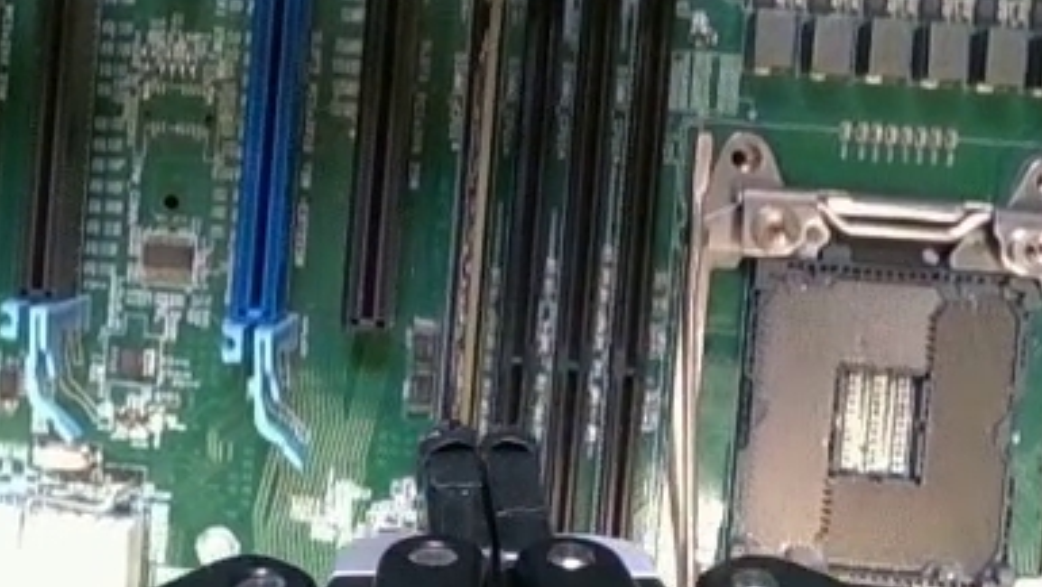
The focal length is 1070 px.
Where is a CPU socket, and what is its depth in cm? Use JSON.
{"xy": [883, 388], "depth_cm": 19.5}
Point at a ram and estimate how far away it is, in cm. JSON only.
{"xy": [483, 190], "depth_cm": 19.8}
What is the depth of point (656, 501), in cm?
19.7
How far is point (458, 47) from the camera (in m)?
0.200
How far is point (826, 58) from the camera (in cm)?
19.1
